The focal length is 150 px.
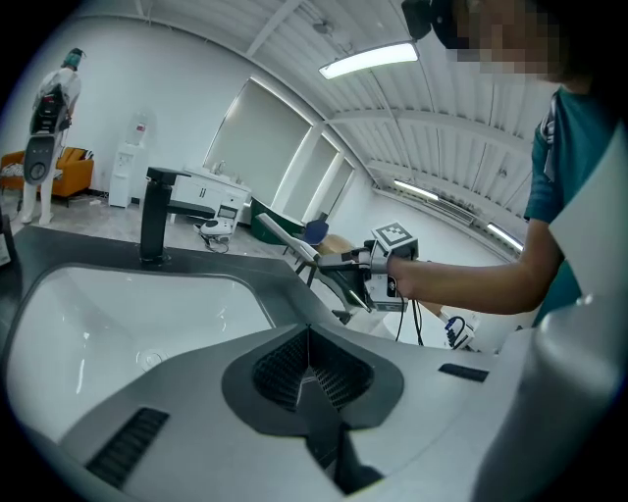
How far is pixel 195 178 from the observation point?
1565mm

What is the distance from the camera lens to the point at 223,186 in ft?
6.12

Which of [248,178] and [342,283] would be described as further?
[248,178]

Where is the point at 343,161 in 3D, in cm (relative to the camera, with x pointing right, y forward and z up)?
(91.6, 370.4, 250.6)

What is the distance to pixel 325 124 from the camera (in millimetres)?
2672

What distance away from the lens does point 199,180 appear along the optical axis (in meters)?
1.61

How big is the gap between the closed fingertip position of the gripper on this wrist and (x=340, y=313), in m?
0.65

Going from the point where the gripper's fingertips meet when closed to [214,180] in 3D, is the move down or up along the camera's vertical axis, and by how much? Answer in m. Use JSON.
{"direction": "up", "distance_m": 1.037}

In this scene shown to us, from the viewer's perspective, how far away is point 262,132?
7.311ft

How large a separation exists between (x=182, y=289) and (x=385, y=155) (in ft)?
14.15

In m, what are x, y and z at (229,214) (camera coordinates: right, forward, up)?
(-1.296, 2.142, 0.586)

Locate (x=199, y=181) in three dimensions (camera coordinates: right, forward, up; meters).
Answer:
(-1.502, 1.618, 0.938)

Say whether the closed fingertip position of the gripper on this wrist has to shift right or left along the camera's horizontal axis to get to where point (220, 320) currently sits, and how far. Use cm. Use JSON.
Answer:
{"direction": "left", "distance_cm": 17.9}

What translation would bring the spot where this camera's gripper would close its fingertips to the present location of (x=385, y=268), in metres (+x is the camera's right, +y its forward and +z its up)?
(0.115, 0.120, 0.025)

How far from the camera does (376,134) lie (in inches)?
97.46

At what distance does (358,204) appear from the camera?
482.9cm

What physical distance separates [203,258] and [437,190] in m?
4.77

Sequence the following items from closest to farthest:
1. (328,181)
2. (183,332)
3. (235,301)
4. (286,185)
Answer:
(183,332)
(235,301)
(286,185)
(328,181)

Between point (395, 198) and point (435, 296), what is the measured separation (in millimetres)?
5242

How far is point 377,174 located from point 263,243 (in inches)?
162.29

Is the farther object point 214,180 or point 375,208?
point 375,208

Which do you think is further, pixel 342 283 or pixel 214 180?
pixel 214 180

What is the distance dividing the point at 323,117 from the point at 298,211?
88.72 inches

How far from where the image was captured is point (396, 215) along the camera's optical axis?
451.1 cm

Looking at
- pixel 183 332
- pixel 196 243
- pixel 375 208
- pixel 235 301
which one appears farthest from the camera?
pixel 375 208

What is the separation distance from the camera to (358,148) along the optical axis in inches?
128.67

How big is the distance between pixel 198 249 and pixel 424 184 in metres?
4.99
